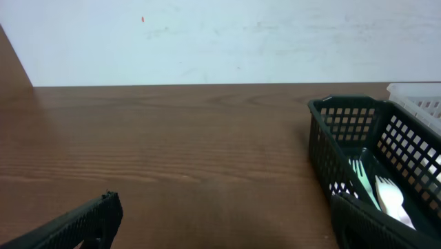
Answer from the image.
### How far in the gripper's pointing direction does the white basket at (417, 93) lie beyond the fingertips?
0.284 meters.

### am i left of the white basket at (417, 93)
yes

